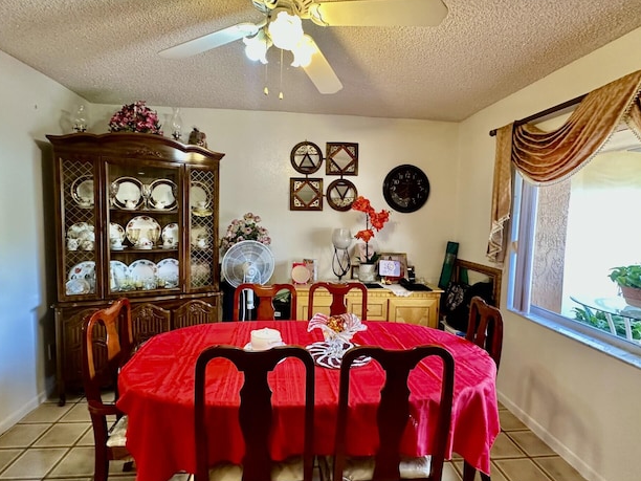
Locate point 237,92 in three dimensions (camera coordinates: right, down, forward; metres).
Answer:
(-0.66, -1.17, 2.82)

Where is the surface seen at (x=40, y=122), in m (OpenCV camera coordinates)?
(-1.98, -0.84, 2.52)

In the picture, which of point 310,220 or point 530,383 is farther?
point 310,220

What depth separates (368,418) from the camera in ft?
4.28

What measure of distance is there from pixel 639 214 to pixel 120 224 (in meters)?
3.41

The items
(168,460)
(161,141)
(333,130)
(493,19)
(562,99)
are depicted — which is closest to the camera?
(168,460)

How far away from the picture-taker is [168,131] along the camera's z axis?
3.08 metres

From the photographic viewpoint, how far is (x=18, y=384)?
92.4 inches

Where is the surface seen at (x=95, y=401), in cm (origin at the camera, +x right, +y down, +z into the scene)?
(-95, 68, 150)

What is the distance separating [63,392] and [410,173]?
11.1ft

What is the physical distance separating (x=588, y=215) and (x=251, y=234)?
2.45 metres

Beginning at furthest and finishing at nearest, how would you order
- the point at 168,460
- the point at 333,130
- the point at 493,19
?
the point at 333,130, the point at 493,19, the point at 168,460

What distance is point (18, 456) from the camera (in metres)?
2.00

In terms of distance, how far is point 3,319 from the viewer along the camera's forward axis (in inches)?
87.6

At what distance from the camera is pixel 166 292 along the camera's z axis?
281cm

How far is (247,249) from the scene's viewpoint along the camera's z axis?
291 cm

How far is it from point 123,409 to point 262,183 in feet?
7.70

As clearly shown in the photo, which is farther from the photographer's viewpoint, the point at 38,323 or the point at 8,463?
the point at 38,323

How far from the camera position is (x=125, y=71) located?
8.01 ft

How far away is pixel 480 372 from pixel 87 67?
297 centimetres

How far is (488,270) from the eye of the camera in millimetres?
2908

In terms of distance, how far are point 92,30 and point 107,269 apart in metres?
1.58

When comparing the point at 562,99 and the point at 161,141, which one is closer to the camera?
the point at 562,99
